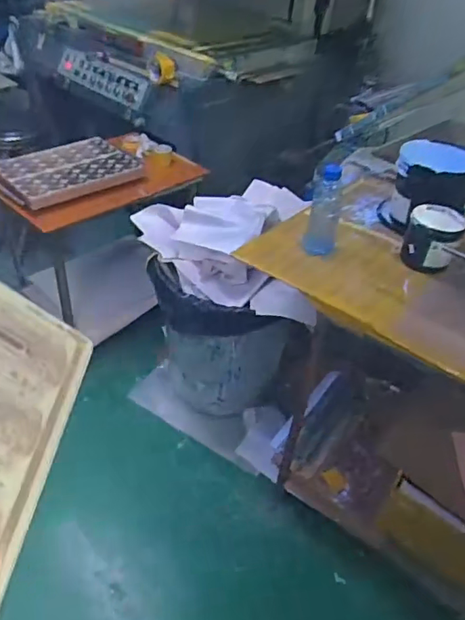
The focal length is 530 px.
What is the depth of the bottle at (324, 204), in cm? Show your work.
Opposite edges: (331, 163), (316, 256)
Physical size ≈ 22.0 cm
Size in pixels = √((331 − 316)² + (256 − 163)²) = 94 px
Depth = focal length × physical size ÷ size in pixels = 530 × 22.0 ÷ 94 = 124.0 cm
